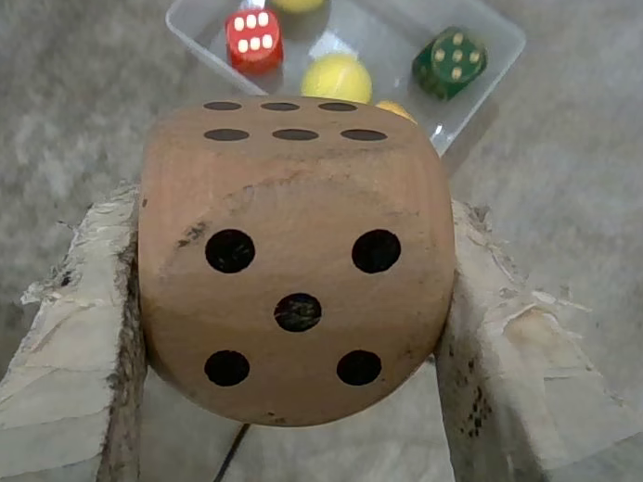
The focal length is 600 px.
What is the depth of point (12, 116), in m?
0.617
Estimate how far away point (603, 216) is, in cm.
58.3
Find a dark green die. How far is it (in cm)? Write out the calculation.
Pixel: (452, 59)
Edges: (430, 44), (468, 83)
Apparent span = √((468 - 430)² + (83 - 44)²) = 54 px
Real span ≈ 5.0 cm
Distance from the camera = focal length × real span / apparent span = 600 × 5.0 / 54 = 55.6 cm
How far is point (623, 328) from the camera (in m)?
0.579
